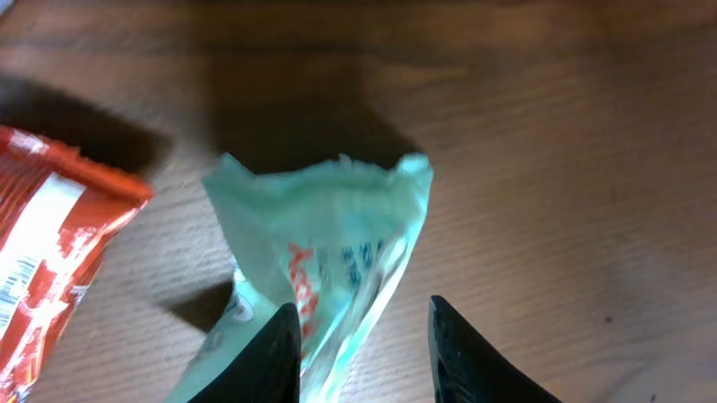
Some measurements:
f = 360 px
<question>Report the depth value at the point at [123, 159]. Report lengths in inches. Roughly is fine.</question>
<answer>5</answer>
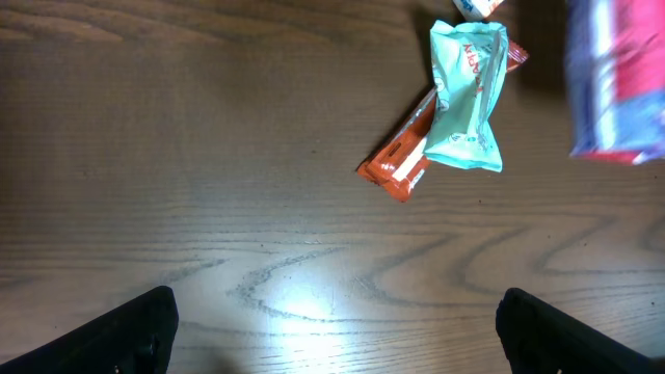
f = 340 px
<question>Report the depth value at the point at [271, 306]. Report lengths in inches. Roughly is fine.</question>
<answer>12</answer>
